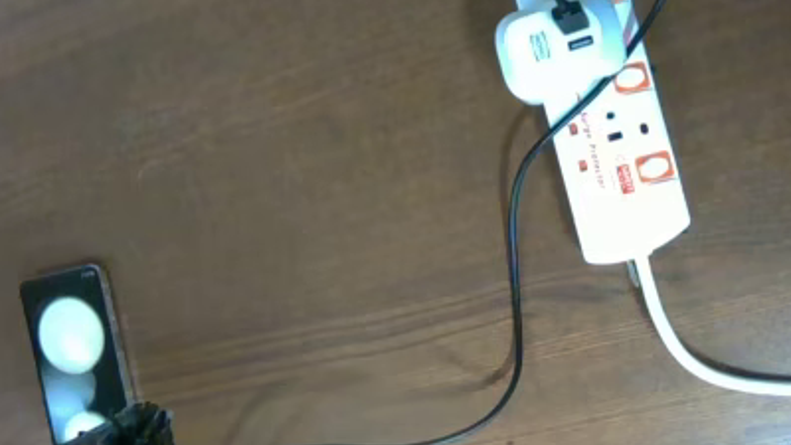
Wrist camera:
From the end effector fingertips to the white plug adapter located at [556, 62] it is 0.284 metres.
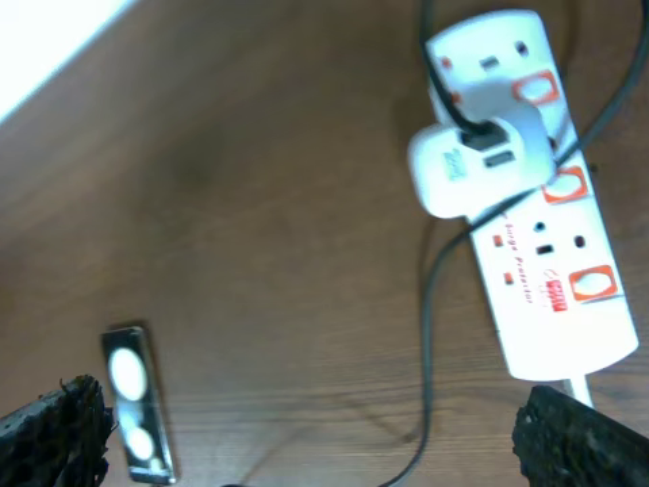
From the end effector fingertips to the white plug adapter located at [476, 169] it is 0.170 metres.
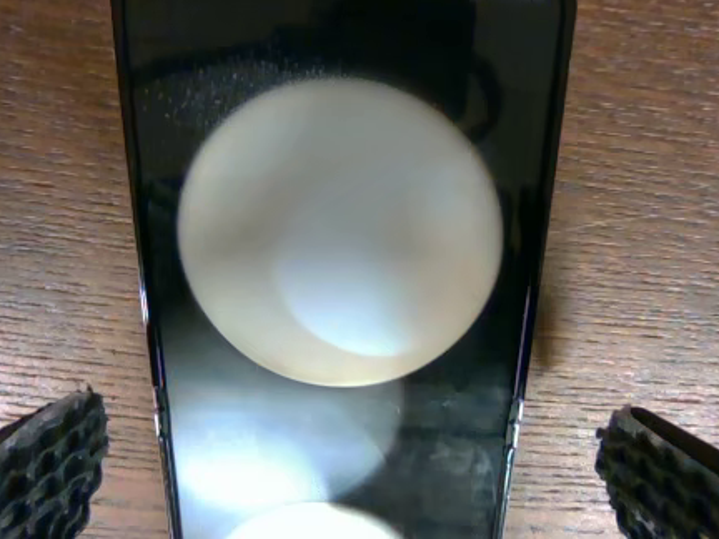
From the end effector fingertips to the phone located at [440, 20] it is 0.071 metres.
